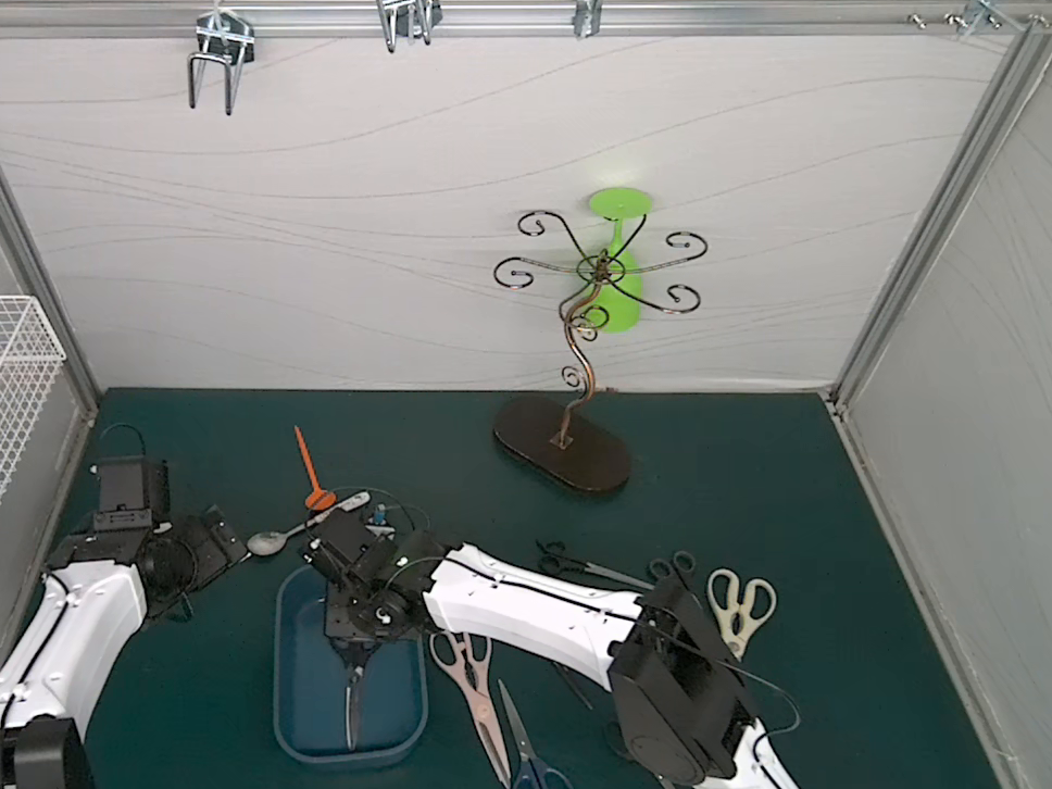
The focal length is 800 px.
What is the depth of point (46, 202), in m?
0.998
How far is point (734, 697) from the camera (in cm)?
59.6
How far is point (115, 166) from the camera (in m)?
0.974
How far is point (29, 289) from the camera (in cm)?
107.4
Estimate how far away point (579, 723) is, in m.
0.908
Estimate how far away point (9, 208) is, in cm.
99.1
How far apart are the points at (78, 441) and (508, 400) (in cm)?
66.8
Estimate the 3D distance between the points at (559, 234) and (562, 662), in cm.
56.0
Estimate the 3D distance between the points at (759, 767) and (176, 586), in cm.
53.2
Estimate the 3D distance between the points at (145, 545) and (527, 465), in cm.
62.1
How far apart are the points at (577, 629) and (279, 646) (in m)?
0.423
